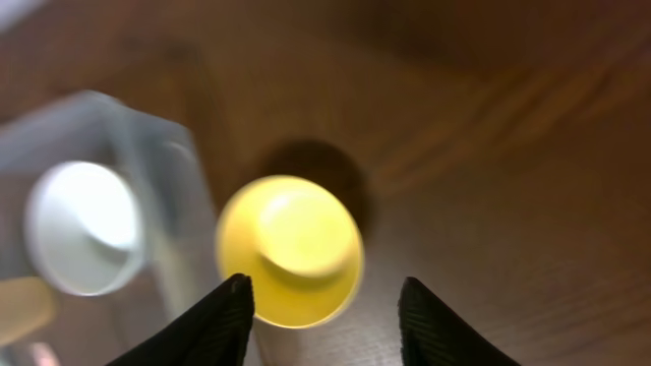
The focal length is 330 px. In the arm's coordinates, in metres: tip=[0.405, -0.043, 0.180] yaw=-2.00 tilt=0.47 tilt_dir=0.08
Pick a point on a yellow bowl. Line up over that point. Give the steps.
Yellow bowl: pixel (288, 239)
Where the gripper would land: (378, 219)
Gap right in the image ≈ -0.080 m
Gap up in the image ≈ -0.021 m
Image right, in the arm's axes = (cos(yaw), sin(yaw)) = (cos(-2.00), sin(-2.00)) = (-0.416, -0.909)
Image up, in the arm's axes = (-sin(yaw), cos(yaw)) = (0.909, -0.416)
Move = gap right * image right + gap up * image up = -0.080 * (-0.416, -0.909) + (-0.021) * (0.909, -0.416) = (0.014, 0.081) m
Target = tip + move = (0.405, -0.043) + (0.014, 0.081) = (0.419, 0.038) m
Length of the move = sqrt(0.014^2 + 0.081^2) = 0.082 m
Lined up before the move (within 0.02 m)? 0.082 >= 0.02, so no
